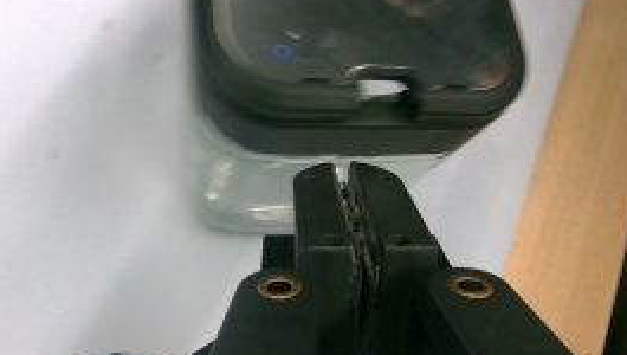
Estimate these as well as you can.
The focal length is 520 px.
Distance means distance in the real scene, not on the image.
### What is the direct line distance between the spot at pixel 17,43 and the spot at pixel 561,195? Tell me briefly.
Estimated: 22.1 cm.

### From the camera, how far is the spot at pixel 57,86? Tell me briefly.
18.0 cm, roughly.

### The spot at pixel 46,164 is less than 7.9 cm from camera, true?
no

